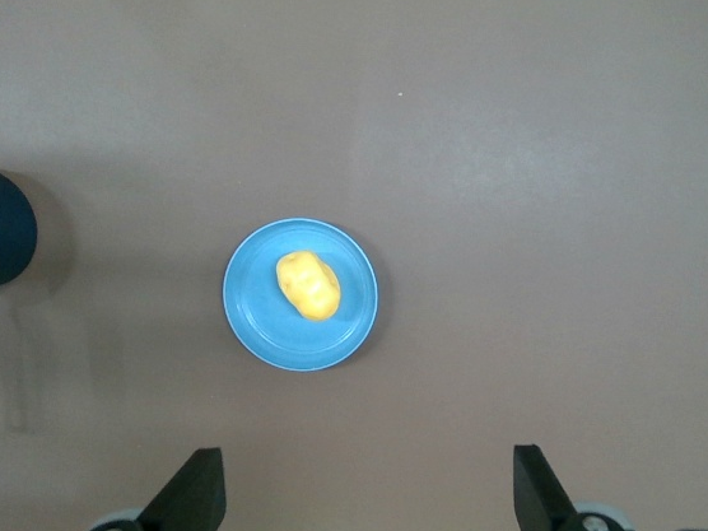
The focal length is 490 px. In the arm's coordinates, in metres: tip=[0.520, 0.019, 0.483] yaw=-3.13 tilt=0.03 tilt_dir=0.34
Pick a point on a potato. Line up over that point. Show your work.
Potato: at (307, 284)
Spot straight below the gripper: (401, 274)
Gap right in the picture ≈ -0.113 m
Gap up in the picture ≈ -0.005 m
Picture right, in the arm's axes = (cos(yaw), sin(yaw)) = (cos(-3.13), sin(-3.13)) = (-1.000, -0.012)
Picture up, in the arm's axes = (-sin(yaw), cos(yaw)) = (0.012, -1.000)
Move = gap right × picture right + gap up × picture up = -0.113 × (-1.000, -0.012) + (-0.005) × (0.012, -1.000) = (0.113, 0.006) m
New position = tip + move = (0.520, 0.019) + (0.113, 0.006) = (0.633, 0.025) m
Distance to move = √(0.113² + 0.006²) = 0.113 m
Lined up to begin with (within 0.02 m)? 0.113 ≥ 0.02, so no
